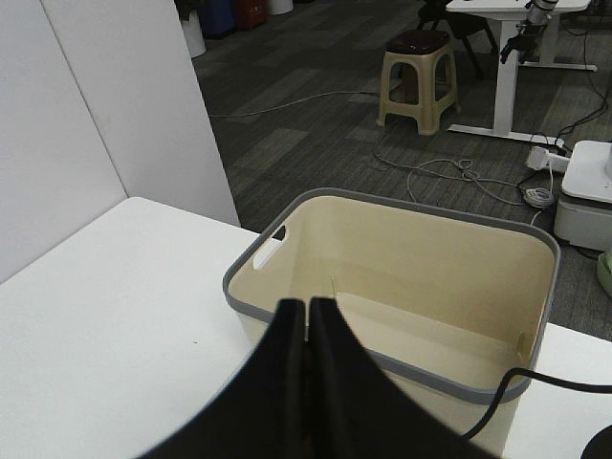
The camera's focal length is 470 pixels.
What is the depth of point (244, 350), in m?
0.76
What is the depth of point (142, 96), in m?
1.25
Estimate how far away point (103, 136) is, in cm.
115.7
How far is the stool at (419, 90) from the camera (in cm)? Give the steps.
Real size ≈ 56.8 cm
Edges: (417, 129), (424, 30)
Size in the image = √((424 − 417)² + (129 − 30)²) = 99 px
Distance from the camera = focal length × real size ÷ size in the image = 470 × 56.8 ÷ 99 = 269.7 cm
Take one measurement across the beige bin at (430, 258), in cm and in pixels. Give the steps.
Real size ≈ 36.5 cm
Edges: (266, 230), (540, 347)
Size in the image = √((540 − 266)² + (347 − 230)²) = 298 px
